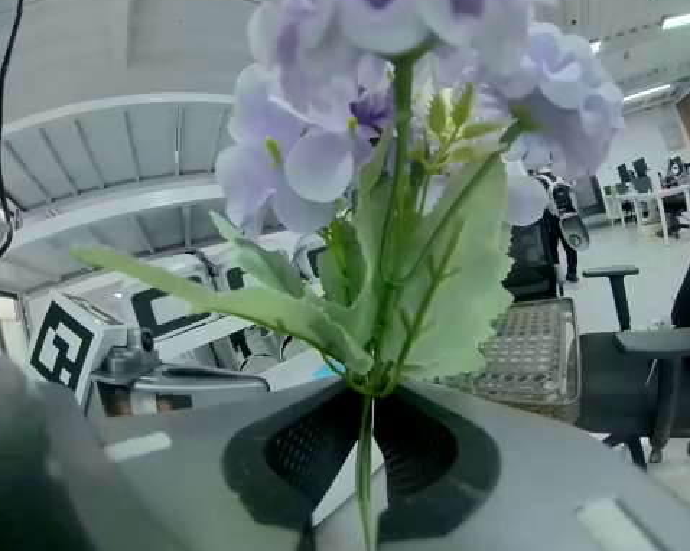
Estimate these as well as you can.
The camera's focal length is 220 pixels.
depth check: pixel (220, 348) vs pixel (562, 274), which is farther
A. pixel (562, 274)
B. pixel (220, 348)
B.
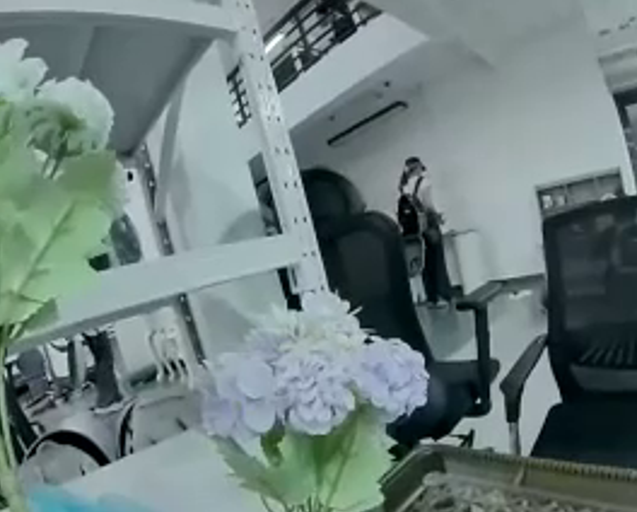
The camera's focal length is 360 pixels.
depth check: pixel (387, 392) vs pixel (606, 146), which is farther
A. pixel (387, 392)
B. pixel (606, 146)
B.
